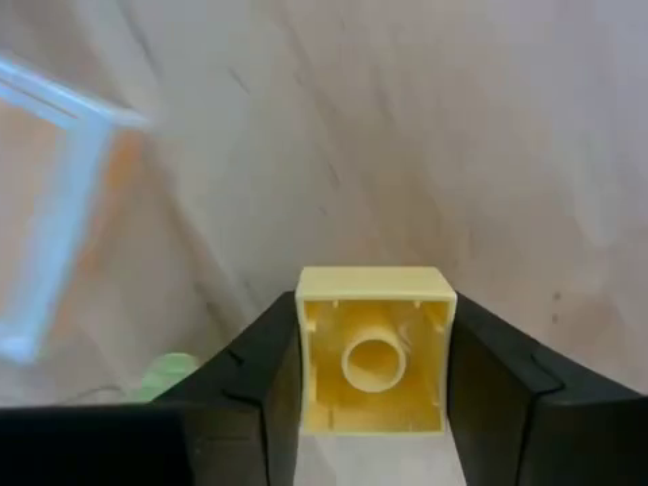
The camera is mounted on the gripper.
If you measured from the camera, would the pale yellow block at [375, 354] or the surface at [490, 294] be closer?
pale yellow block at [375, 354]
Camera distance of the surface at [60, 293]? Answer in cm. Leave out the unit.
11
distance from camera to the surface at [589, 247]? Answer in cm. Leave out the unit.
11
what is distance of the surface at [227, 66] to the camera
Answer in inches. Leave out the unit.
4
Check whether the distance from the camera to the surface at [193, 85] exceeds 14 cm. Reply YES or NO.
NO
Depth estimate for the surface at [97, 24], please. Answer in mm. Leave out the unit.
109
